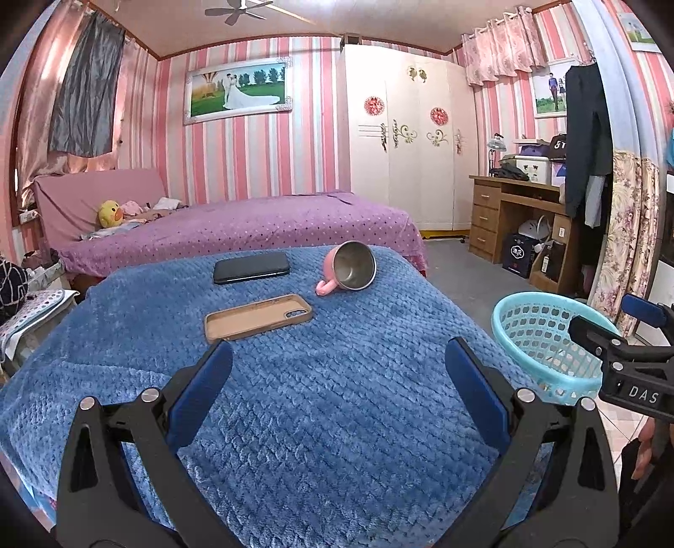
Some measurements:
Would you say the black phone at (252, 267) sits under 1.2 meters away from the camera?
yes
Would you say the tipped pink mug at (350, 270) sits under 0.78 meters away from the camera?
yes
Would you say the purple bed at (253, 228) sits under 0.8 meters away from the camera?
no
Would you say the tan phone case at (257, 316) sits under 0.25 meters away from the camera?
no
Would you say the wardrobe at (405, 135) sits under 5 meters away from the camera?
yes
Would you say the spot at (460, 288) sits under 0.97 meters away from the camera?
no
